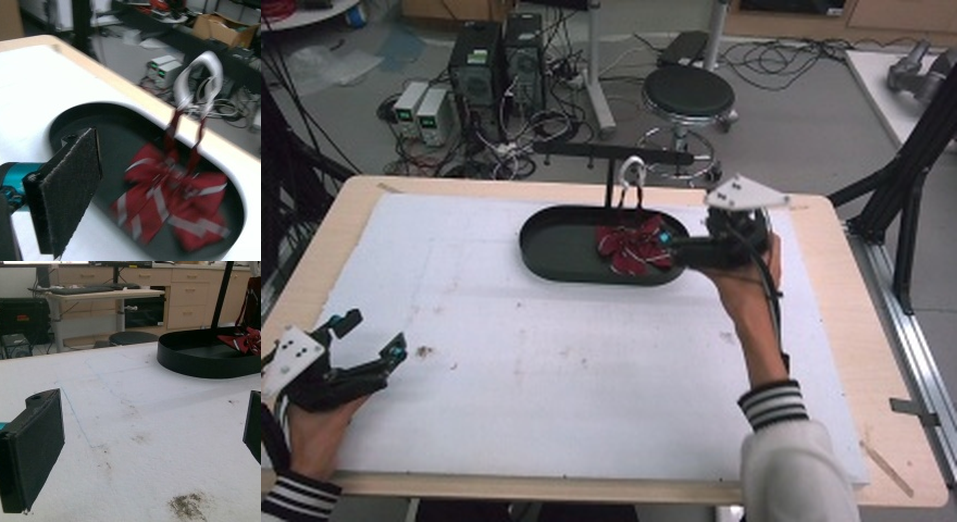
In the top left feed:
depth at the white clip at <200, 78>:
153.5 centimeters
lens-to-tray floor at <75, 123> distance:
39.9 centimeters
point <167, 185> camera range:
31.9 centimeters
point <260, 41> range from camera:
229.1 centimeters
distance camera to point <240, 11>:
259.5 centimeters
farther of point <21, 106> and point <231, 21>:
point <231, 21>
